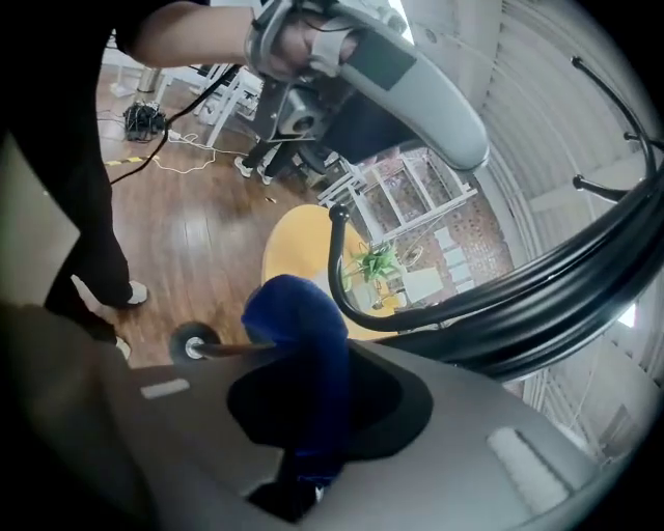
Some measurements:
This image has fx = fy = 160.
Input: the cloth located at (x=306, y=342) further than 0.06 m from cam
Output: Yes
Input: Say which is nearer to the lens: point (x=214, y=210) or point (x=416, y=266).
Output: Point (x=214, y=210)
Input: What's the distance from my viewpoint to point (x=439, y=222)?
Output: 2.22 m
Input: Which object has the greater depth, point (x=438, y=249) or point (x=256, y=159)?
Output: Point (x=438, y=249)
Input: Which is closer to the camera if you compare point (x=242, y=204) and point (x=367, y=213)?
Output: Point (x=242, y=204)
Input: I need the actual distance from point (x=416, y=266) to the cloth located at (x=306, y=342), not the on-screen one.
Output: 2.81 m
